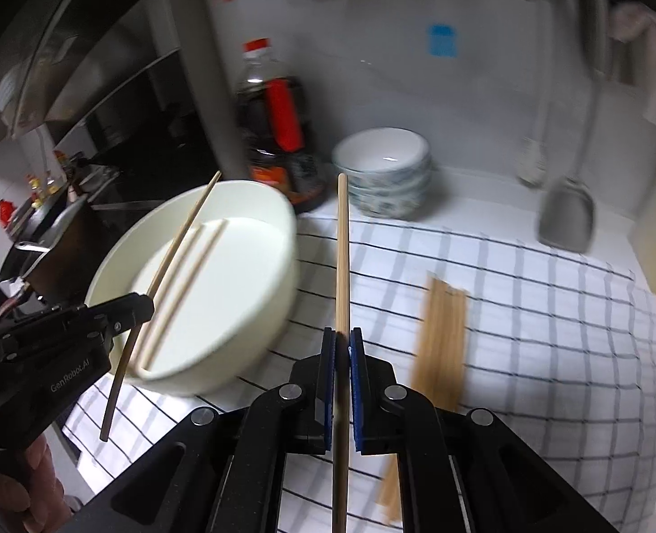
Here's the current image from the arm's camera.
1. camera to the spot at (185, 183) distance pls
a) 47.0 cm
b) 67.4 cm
a
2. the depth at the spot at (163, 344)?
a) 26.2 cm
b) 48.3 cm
a
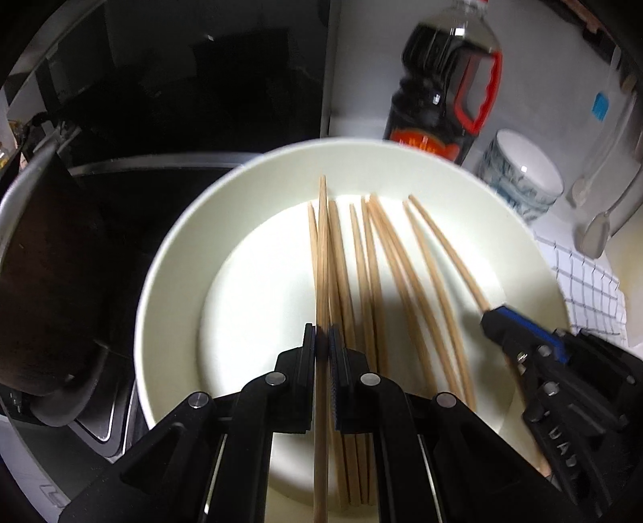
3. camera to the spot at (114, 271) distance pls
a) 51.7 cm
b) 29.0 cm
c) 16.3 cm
c
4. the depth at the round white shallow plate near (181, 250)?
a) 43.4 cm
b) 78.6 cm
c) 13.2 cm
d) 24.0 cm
c
